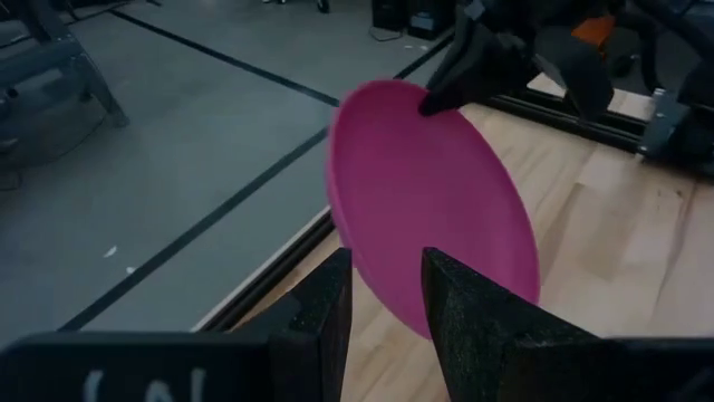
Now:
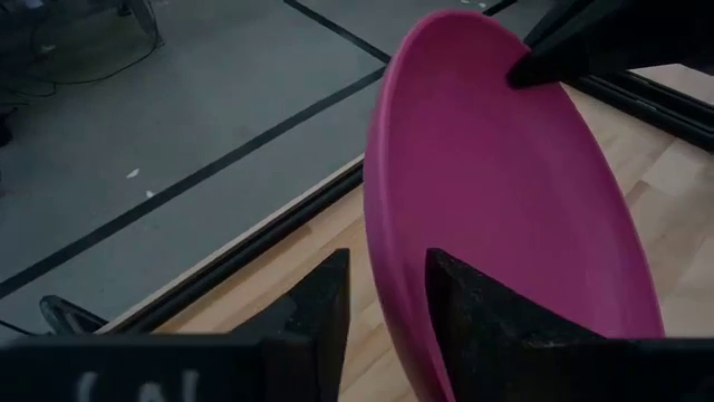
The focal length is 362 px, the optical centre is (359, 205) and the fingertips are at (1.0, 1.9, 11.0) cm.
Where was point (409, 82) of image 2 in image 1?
[352, 134]
